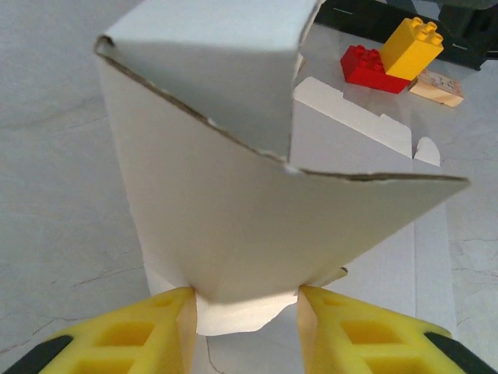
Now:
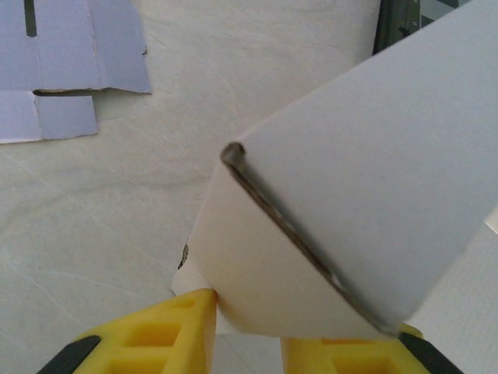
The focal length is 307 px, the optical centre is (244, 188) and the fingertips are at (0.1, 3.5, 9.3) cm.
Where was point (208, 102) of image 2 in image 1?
[53, 45]
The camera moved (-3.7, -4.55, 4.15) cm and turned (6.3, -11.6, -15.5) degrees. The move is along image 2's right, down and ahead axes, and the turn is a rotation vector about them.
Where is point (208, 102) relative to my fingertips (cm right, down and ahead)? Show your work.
In image 1: (53, 45)
Lens distortion: small
With the camera's turn undone = (53, 45) rotated by (-6.3, 11.6, 15.5) degrees = (170, 62)
Shift in y = 62 - 102 = -40 px
Pixels from centre = 62 - 188 = -126 px
Depth = (focal length * move down - pixels from centre * move ahead) / shift = (307 * (-4.55) - (-126) * 4.15) / (-40) = (-1396.85 - (-522.9)) / (-40) = -873.95 / (-40) = 21.8 cm
Right of the camera = (x - centre x) * depth / focal length = (208 - 244) * 21.8 / 307 = -2.6 cm
Down from the camera = (y - centre y) * depth / focal length = (102 - 188) * 21.8 / 307 = -6.1 cm
From the fingertips = (right, down, depth) - fingertips = (-2.6, -6.1, 21.8) - (0.1, 3.5, 9.3) = (-2.7, -9.6, 12.5) cm
Between the fingers? no
